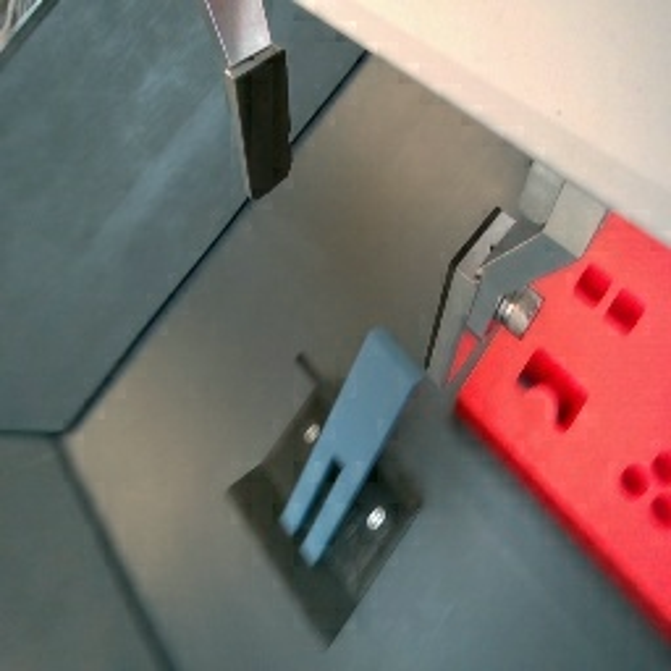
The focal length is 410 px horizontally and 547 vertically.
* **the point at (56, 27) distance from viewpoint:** 36.0 centimeters
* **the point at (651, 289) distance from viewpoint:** 29.2 centimeters
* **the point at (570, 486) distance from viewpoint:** 27.4 centimeters
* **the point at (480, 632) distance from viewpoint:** 30.8 centimeters
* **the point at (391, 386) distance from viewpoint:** 26.4 centimeters
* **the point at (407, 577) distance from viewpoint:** 32.7 centimeters
